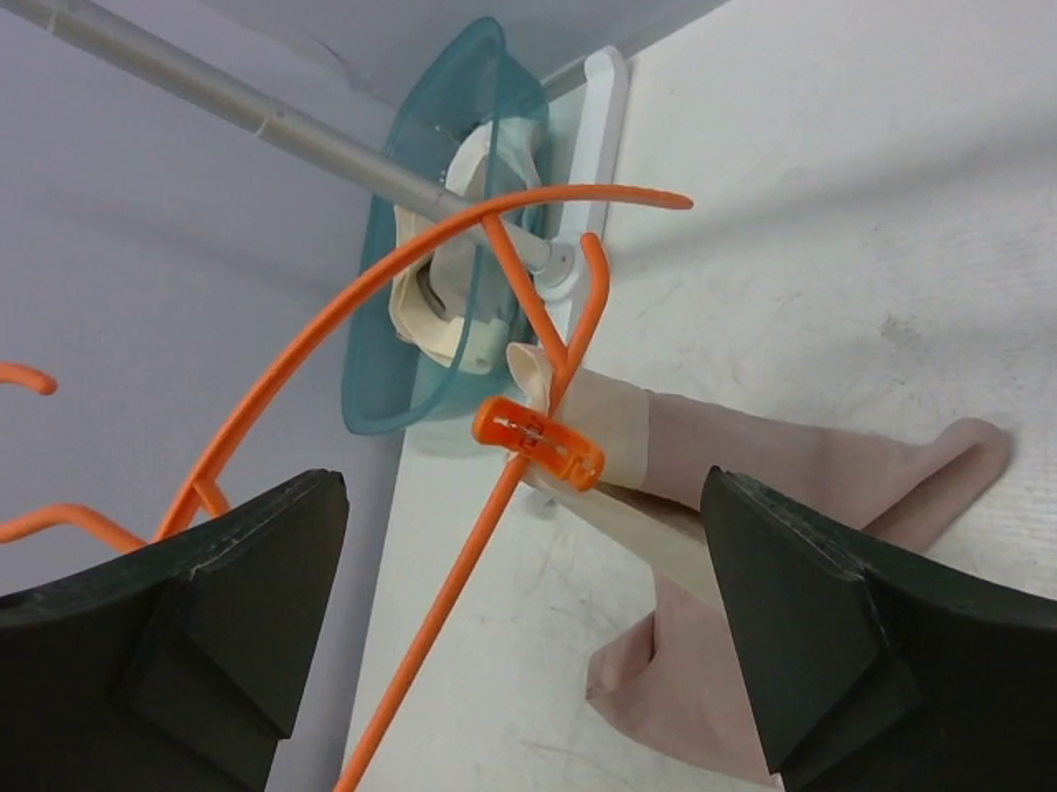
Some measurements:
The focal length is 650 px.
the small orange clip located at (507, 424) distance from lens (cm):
21.1
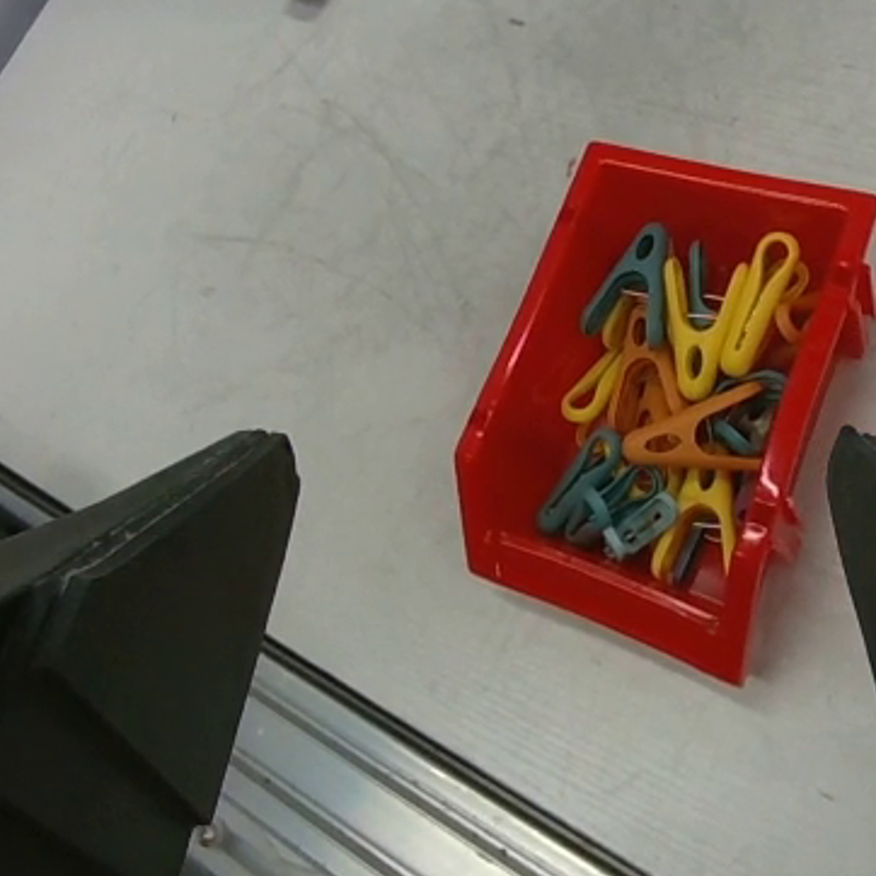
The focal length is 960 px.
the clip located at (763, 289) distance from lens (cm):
37.5
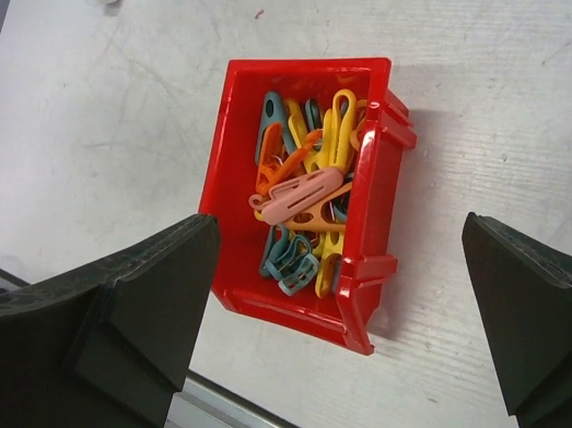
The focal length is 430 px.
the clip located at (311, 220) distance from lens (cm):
29.5
